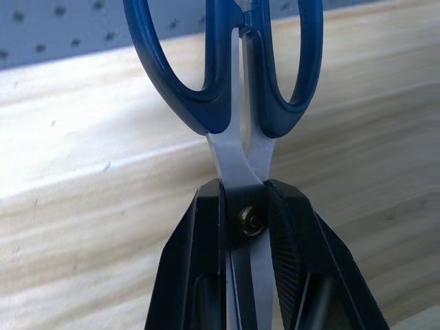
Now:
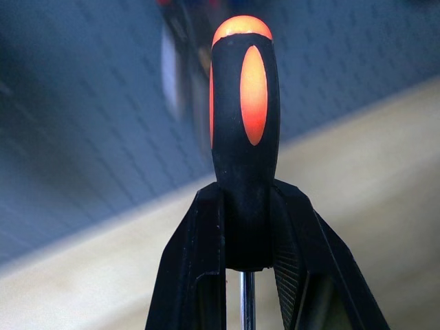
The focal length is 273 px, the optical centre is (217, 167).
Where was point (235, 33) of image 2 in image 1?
moved
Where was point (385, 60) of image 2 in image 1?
out of view
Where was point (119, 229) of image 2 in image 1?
out of view
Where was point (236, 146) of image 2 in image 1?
moved
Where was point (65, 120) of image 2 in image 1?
out of view
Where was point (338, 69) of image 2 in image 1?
out of view
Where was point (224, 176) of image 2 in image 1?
moved
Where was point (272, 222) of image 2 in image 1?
on the gripper
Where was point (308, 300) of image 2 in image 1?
on the gripper
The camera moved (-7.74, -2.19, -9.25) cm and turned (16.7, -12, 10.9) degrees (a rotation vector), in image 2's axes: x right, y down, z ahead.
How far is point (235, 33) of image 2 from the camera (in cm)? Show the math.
Match in image 1: it moved, so can't triangulate
Estimated depth ~ 8.6 cm
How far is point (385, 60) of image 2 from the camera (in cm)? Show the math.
Match in image 1: out of view, so can't triangulate
Estimated depth ~ 30.5 cm
